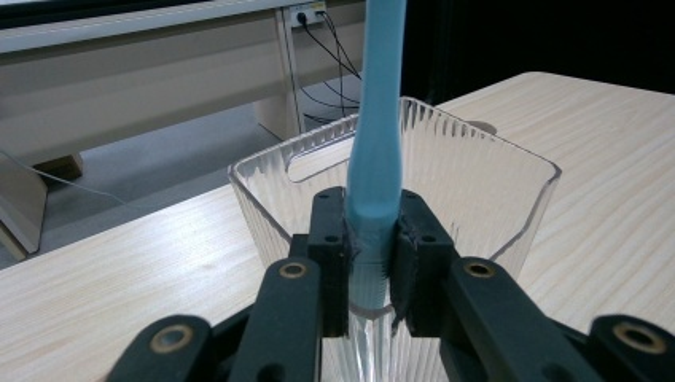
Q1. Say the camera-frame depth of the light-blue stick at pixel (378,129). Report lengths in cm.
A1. 7.7cm

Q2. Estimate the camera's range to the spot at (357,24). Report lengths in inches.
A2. 63.1in

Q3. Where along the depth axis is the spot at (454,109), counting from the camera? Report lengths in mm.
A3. 472mm

